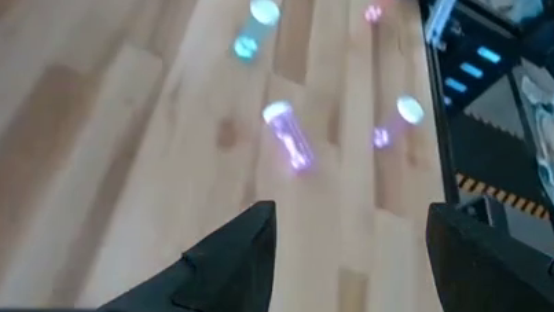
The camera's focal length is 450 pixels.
Q1. Can you tell how much farther the camera is from the spot at (480, 184) than from the pink bottle @ (290, 139)?
A1. 59.0 inches

Q2. how far apart the pink bottle @ (290, 139) and the spot at (465, 143)
A2. 71.5 inches

Q3. Estimate how far from the lens the spot at (271, 112) is.
A3. 16.9 inches

Q4. I want the depth gap: how far behind the spot at (256, 248) is the spot at (465, 143)?
A4. 76.5 inches

Q5. how far away is the spot at (430, 287) from the camera in this shot
A5. 16.1 inches

Q6. Which sits closer to the camera, the spot at (448, 63) or the spot at (296, 47), in this frame?
A6. the spot at (296, 47)

Q7. How far is the spot at (296, 47) to the spot at (430, 287)?
A7. 11.5 inches

Q8. The spot at (480, 184) to the spot at (271, 112), how far?
A8. 69.7 inches

